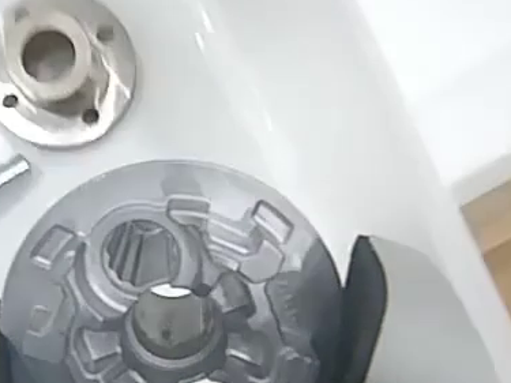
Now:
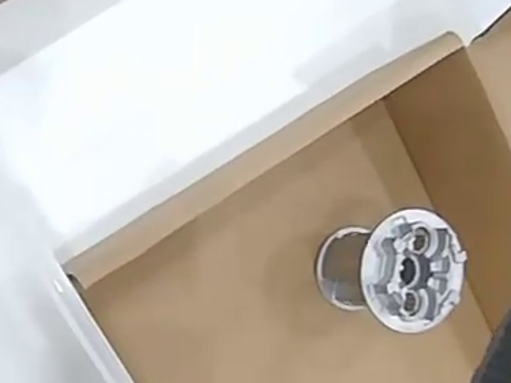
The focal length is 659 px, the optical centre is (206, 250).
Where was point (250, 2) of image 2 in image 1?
out of view
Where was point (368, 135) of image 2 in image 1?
out of view
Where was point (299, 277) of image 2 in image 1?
out of view
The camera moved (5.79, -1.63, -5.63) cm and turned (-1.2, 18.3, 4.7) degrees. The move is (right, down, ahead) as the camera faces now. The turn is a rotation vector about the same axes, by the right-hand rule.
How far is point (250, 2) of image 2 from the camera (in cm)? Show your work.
In image 1: out of view, so can't triangulate
Estimated depth ≈ 33.1 cm
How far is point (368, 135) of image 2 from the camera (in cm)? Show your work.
In image 1: out of view, so can't triangulate
Estimated depth ≈ 35.2 cm
